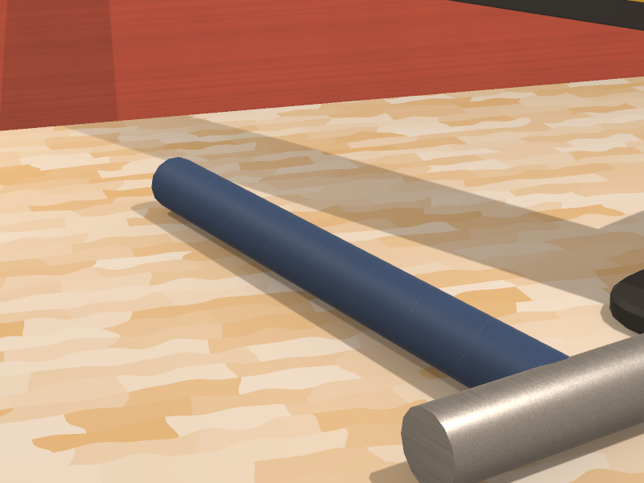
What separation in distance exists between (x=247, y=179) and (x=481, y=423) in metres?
0.321

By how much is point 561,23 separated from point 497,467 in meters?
0.573

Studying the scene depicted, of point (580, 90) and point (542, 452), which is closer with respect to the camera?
point (542, 452)

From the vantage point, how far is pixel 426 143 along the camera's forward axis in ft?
2.455

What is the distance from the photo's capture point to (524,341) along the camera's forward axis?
17.35 inches

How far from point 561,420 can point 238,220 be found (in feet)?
0.682

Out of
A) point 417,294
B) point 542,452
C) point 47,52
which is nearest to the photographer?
point 542,452

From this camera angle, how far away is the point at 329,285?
1.697 ft

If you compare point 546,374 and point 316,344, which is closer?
point 546,374

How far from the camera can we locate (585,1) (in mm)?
582

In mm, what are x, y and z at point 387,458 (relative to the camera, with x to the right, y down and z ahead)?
(20, 67, 423)

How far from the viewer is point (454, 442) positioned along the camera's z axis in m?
0.389

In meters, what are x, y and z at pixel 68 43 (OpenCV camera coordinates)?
(-0.156, -0.122, 0.845)

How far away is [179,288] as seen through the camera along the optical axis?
0.558m

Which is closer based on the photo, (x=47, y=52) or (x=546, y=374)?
(x=546, y=374)

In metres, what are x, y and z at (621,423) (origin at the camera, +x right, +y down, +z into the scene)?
(0.093, 0.056, 0.424)

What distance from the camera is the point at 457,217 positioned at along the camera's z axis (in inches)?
24.90

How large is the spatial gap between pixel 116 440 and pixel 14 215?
0.240 metres

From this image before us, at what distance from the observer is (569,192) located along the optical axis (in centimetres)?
66.3

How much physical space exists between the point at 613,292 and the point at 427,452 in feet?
0.490

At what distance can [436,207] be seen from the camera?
0.647 meters

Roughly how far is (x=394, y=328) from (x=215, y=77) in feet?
1.392

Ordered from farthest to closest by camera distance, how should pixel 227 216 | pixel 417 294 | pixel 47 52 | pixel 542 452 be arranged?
pixel 47 52, pixel 227 216, pixel 417 294, pixel 542 452
